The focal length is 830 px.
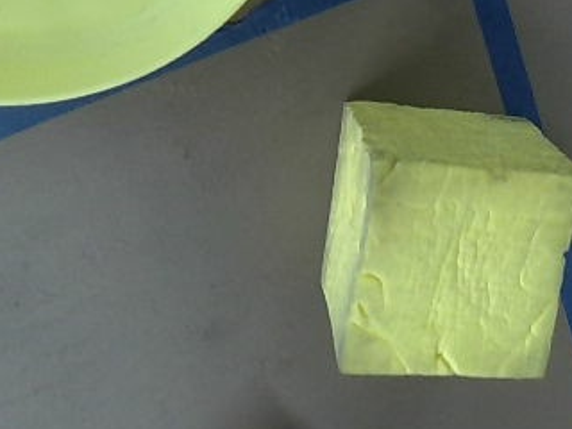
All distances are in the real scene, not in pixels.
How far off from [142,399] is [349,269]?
105 mm

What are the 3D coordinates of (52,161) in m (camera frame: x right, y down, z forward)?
(-0.069, -0.015, 0.260)

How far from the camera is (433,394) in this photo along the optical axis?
11.55 inches

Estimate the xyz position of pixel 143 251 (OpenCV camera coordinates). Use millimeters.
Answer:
(-44, 12, 271)

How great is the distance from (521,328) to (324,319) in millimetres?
81

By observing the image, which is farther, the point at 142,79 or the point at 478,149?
the point at 142,79

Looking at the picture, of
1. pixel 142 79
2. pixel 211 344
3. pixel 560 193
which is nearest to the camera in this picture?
pixel 560 193

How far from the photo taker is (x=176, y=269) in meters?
0.273

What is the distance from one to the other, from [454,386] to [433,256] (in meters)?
0.100

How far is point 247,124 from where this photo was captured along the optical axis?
0.845ft

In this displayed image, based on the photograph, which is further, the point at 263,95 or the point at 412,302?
the point at 263,95

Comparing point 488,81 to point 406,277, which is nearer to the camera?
point 406,277

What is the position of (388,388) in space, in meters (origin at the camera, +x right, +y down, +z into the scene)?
(0.036, 0.062, 0.292)

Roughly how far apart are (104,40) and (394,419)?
6.36 inches

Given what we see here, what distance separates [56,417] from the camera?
29.0 cm

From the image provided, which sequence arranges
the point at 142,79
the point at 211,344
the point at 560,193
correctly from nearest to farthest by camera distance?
the point at 560,193
the point at 142,79
the point at 211,344

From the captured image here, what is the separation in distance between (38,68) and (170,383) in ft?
0.370

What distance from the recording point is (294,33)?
0.249 meters

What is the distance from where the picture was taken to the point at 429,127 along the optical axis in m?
0.235

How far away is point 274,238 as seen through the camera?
271mm

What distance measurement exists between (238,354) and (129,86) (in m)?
0.095

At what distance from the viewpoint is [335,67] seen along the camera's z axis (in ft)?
0.828

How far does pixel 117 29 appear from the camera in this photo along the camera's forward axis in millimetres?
237
